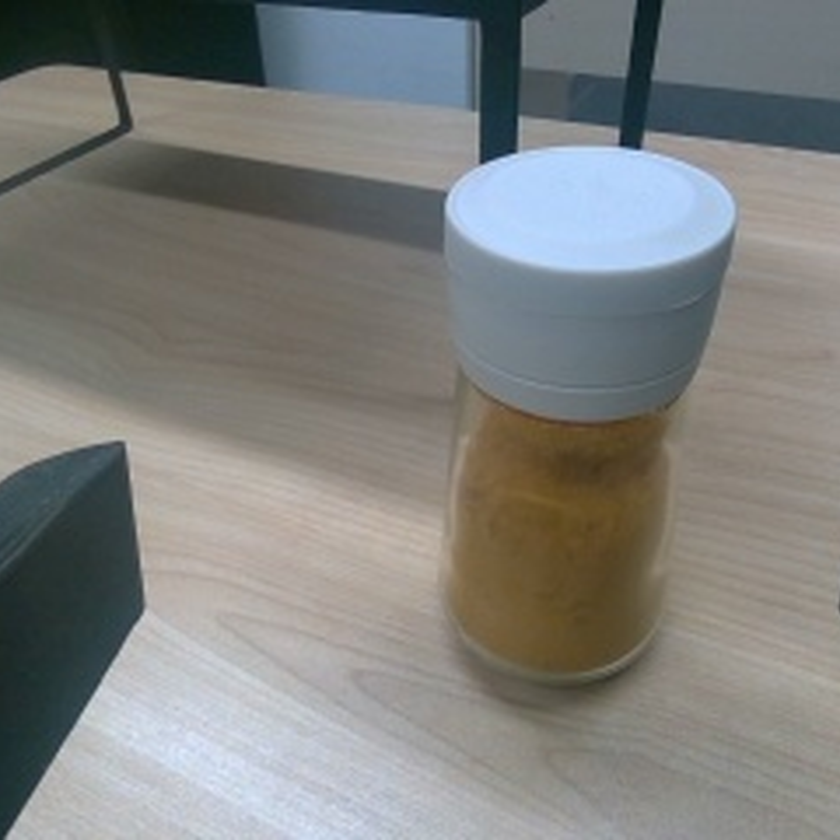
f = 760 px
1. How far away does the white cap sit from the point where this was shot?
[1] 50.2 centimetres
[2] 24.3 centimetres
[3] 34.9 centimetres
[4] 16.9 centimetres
4
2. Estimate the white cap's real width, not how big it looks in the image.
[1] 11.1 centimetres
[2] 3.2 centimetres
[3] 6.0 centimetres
3
